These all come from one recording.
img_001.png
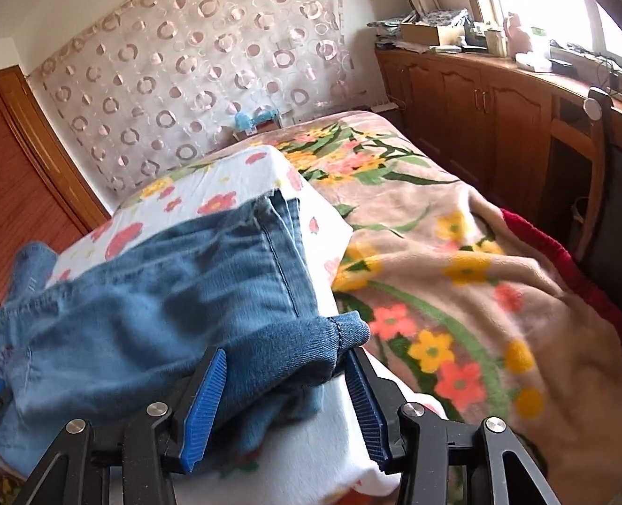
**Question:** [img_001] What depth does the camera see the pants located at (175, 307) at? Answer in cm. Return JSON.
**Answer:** {"estimate_cm": 17.3}

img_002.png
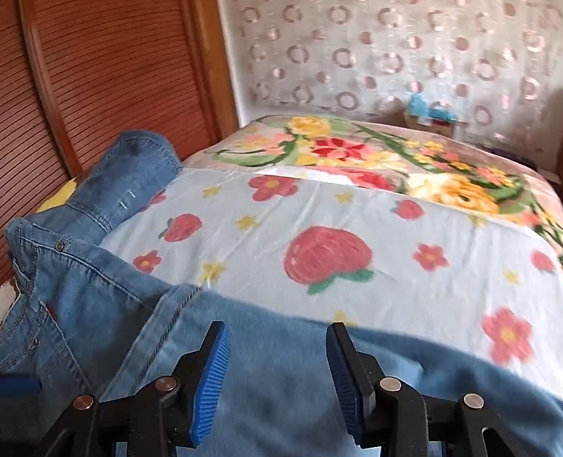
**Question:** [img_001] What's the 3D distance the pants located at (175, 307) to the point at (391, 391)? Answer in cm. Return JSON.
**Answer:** {"estimate_cm": 14.7}

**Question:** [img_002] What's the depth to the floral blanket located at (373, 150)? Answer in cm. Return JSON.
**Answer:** {"estimate_cm": 105.7}

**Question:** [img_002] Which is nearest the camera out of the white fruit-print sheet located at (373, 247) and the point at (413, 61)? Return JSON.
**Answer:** {"estimate": "white fruit-print sheet located at (373, 247)"}

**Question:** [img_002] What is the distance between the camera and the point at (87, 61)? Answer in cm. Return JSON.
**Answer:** {"estimate_cm": 63.2}

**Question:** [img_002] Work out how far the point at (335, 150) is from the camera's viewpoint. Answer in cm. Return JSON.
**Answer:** {"estimate_cm": 106.1}

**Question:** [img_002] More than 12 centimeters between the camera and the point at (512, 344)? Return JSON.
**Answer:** {"estimate": true}

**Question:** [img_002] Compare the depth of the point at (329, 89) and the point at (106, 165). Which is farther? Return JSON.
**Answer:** {"estimate": "point at (329, 89)"}

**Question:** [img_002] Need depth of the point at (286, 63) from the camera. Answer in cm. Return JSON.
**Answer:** {"estimate_cm": 175.1}

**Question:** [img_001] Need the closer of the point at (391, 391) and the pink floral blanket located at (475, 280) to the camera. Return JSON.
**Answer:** {"estimate": "point at (391, 391)"}

